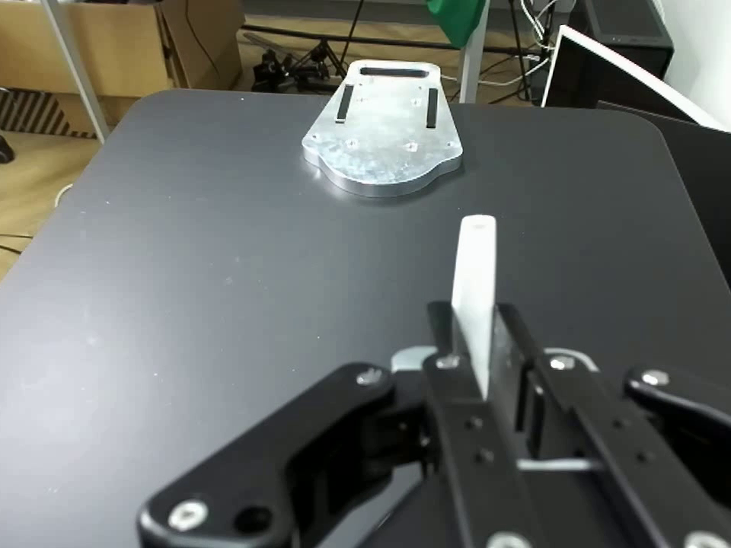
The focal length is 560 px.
Estimate the distance from the camera to the spot at (x=390, y=329). (in m) A rough figure will do. Number only. -> 0.51
How far from the camera would you say the spot at (x=479, y=431) is (m)? A rough figure will do. Number only. -> 0.10
dist the spot at (x=479, y=431) to the spot at (x=374, y=25) (m)? A rough figure will do. Number only. -> 3.07
Between the spot at (x=126, y=383) and the spot at (x=274, y=193), how much farther out is the latter (m)? A rough figure will do. Number only. -> 0.17
Who is nearer to the camera, the spot at (x=374, y=25) or the spot at (x=671, y=243)? -> spot at (x=671, y=243)
How far apart are the spot at (x=299, y=68) and the spot at (x=126, y=383) in real space, point to point (m)? A rough figure will do. Number only. -> 2.24
